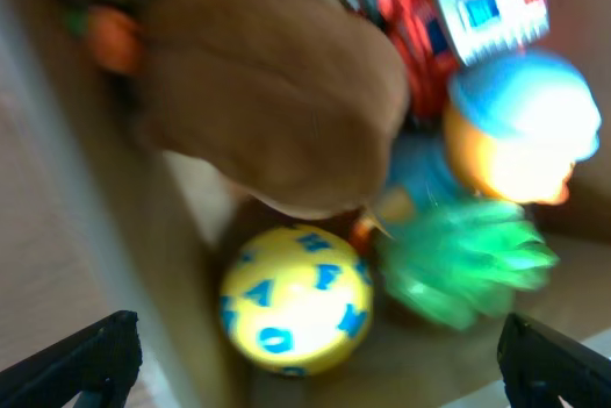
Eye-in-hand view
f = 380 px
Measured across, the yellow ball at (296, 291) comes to 0.060 m.
